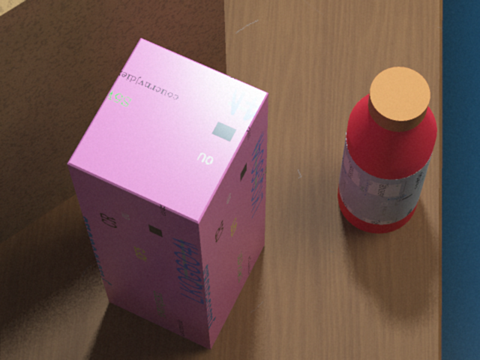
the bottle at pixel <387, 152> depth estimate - 71.4cm
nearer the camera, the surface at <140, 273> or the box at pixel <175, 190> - the box at pixel <175, 190>
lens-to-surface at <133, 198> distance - 61.2cm
